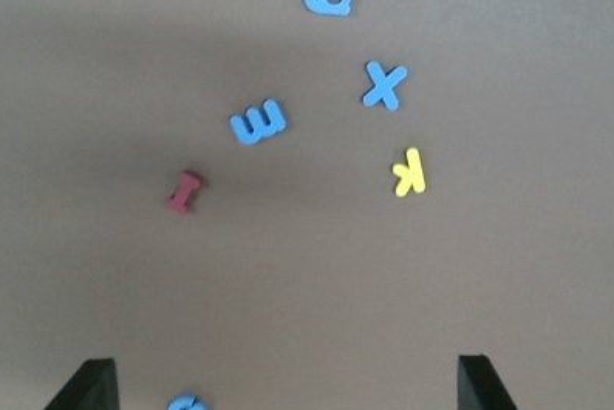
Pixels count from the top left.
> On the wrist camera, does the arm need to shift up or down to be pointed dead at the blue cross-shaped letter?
up
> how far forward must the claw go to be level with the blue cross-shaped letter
around 27.2cm
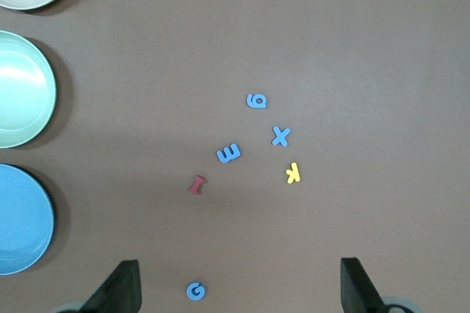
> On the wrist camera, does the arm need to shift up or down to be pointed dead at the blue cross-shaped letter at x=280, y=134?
up
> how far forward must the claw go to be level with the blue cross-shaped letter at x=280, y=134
around 43.0cm
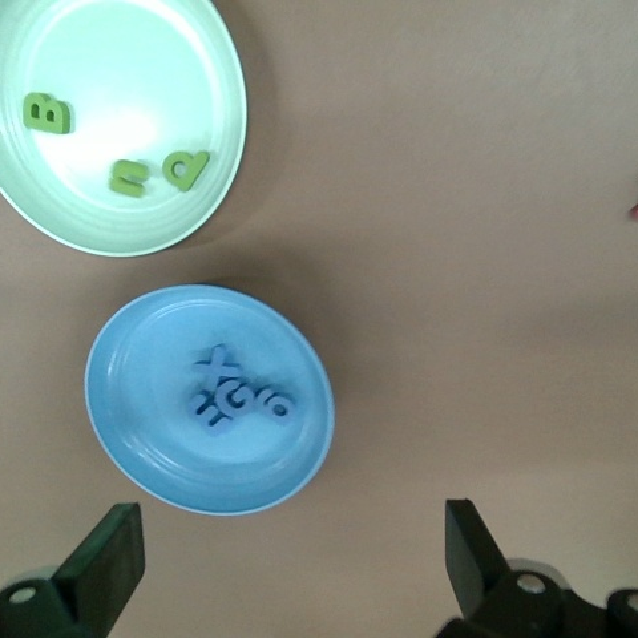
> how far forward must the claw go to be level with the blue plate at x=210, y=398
around 25.3cm
